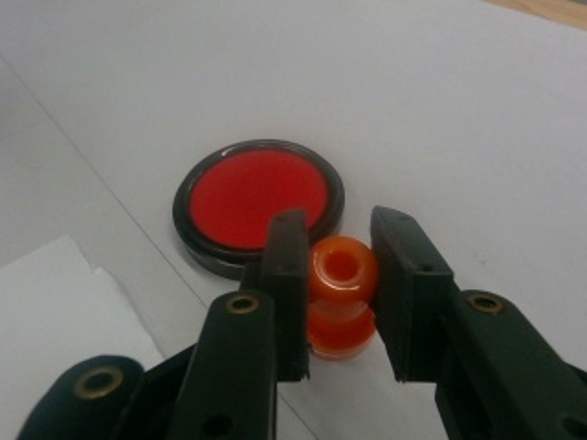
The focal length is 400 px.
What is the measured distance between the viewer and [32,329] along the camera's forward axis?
14.3 cm

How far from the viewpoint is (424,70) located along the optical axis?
238 millimetres

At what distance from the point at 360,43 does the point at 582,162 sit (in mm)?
153

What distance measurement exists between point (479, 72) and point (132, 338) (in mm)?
230

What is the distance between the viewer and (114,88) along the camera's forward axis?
0.806 ft

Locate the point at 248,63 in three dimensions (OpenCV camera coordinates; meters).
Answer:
(-0.029, -0.101, 0.256)

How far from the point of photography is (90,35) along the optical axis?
294mm

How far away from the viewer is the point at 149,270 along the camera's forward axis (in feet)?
0.51

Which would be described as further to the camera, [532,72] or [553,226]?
[532,72]

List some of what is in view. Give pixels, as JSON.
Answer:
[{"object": "small orange stamp", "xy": [340, 294]}]

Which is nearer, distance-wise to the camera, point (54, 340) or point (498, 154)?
point (54, 340)

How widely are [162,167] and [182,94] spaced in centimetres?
6.3

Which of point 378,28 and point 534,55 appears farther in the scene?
point 378,28

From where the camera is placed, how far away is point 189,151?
20.2 centimetres

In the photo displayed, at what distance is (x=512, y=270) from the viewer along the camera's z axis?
145 millimetres

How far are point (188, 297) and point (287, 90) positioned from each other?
0.14 metres

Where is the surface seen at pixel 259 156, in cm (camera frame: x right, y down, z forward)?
(-1.5, -2.8, 17.7)

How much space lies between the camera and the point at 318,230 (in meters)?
0.15
